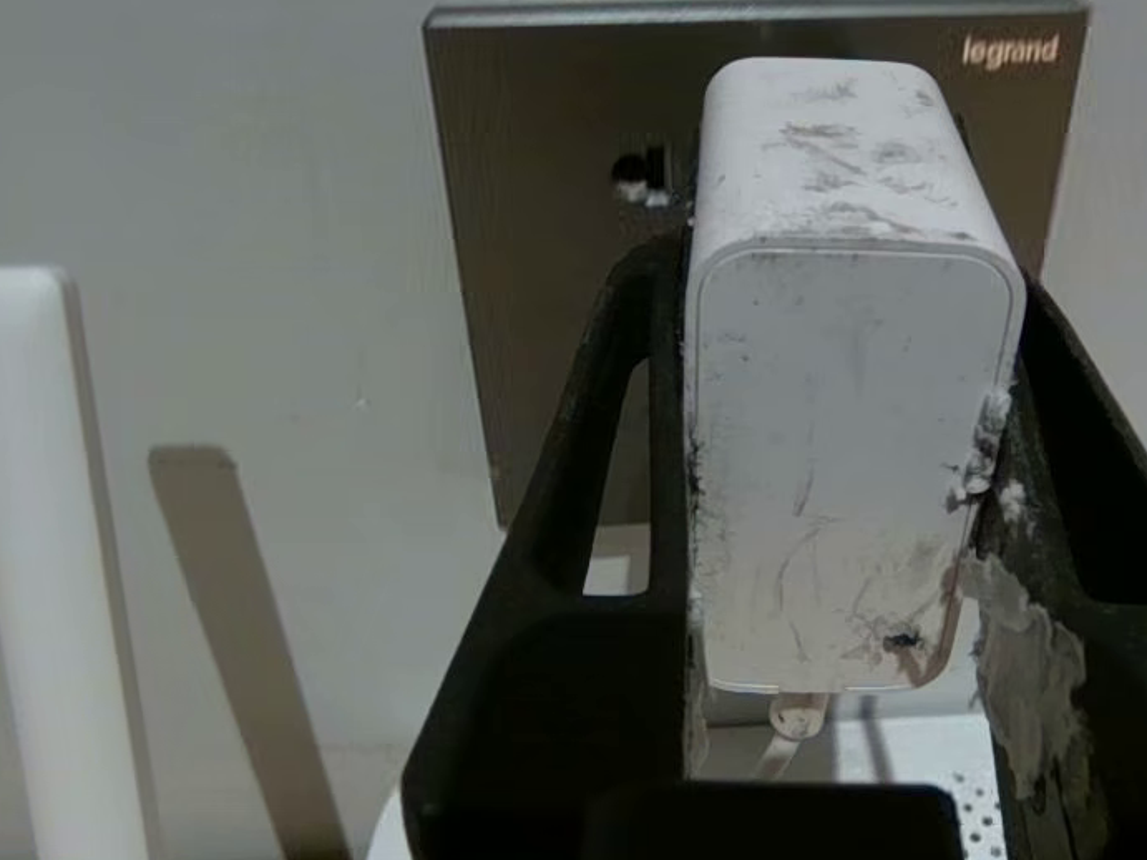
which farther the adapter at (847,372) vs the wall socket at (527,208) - The wall socket
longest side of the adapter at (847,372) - 8 cm
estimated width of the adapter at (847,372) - 3 cm
